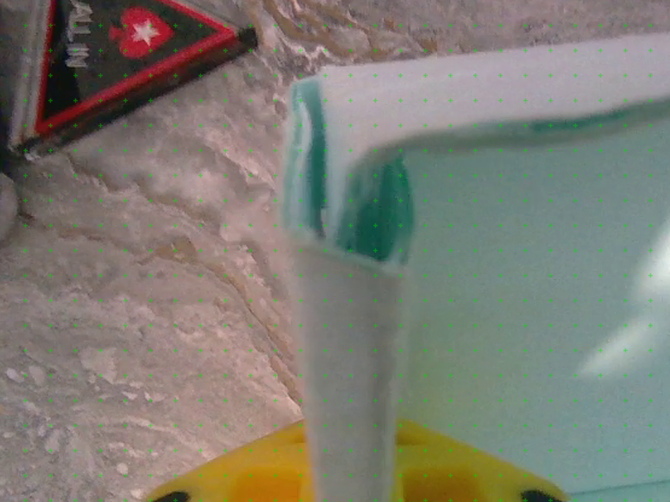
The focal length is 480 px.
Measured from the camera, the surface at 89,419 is 11.6 cm away.
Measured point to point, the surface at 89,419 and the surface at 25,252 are 4.7 cm apart.
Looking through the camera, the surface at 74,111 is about 12.7 cm away.
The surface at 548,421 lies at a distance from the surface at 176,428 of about 8.7 cm.
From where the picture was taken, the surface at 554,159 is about 10.6 cm away.
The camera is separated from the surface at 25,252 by 12.6 cm.
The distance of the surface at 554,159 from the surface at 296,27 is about 8.3 cm.
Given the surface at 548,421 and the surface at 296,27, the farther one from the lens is the surface at 296,27.
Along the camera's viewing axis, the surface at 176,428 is 11.5 cm out.
